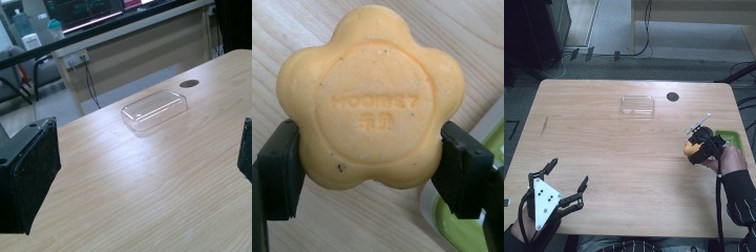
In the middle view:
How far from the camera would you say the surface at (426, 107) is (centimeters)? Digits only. 7.4
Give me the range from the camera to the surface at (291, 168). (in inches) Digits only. 2.7
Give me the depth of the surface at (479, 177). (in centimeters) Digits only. 7.5
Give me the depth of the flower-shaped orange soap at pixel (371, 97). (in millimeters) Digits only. 69
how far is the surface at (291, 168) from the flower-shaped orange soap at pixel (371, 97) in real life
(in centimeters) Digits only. 3.3
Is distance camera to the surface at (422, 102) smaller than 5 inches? Yes
